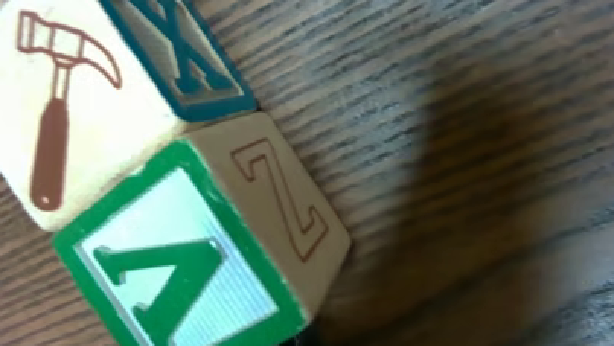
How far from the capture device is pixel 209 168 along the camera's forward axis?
0.064 metres

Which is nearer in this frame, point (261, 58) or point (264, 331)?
point (264, 331)

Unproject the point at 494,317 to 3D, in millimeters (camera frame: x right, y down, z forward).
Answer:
(33, 25, 89)

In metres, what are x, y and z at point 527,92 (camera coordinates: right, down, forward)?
(0.035, -0.013, 0.080)

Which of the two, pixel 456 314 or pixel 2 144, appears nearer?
pixel 2 144

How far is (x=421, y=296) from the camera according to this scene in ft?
0.299

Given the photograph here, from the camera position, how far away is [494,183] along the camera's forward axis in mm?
84

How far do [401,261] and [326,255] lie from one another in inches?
0.71

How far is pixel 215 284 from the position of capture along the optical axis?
0.217ft

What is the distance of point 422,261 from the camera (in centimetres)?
9.0

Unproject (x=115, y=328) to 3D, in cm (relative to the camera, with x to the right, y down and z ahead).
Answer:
(-2.8, 2.3, 7.2)

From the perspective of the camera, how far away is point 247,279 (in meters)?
0.065

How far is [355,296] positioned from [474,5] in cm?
5.5

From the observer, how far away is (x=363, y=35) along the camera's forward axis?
0.275ft

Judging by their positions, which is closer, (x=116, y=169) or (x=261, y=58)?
(x=116, y=169)

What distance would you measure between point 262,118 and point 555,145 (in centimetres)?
4.8

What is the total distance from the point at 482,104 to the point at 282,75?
34mm

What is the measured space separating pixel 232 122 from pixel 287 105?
0.053 feet

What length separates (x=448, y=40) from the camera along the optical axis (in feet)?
0.265

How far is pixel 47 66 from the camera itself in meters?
0.066

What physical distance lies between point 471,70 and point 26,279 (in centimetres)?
10.8
